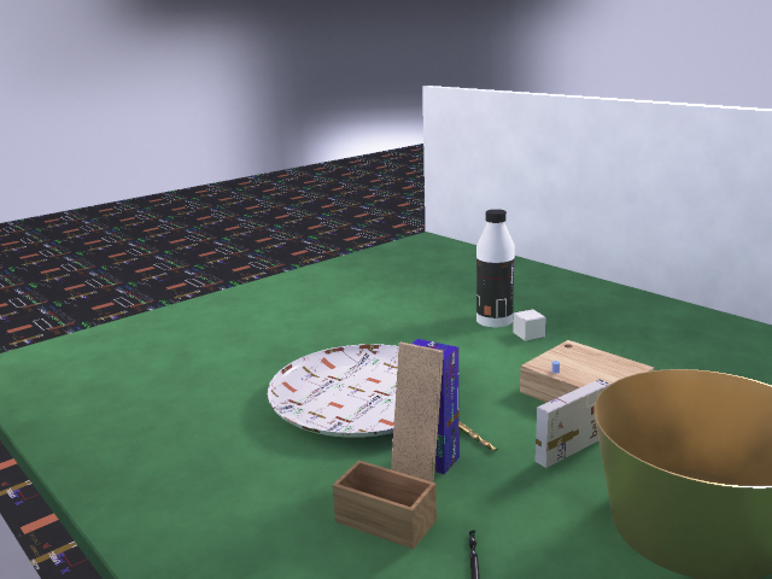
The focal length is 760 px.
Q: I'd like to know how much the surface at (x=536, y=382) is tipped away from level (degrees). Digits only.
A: 90
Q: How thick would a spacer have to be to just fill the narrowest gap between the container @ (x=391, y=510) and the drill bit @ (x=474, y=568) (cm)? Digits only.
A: 3.6
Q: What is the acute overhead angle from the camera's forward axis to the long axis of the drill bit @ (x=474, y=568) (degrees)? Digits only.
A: 5
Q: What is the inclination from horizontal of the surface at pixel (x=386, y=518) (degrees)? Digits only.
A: 90
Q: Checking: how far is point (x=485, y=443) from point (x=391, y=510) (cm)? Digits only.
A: 18.8
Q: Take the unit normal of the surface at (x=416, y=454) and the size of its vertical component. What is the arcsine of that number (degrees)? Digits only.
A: 11
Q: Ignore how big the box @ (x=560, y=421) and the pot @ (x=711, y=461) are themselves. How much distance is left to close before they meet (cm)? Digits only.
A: 5.7
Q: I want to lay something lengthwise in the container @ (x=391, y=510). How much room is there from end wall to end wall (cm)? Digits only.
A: 7.8
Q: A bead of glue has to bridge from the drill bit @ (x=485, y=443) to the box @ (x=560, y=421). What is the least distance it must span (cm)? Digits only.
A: 4.2
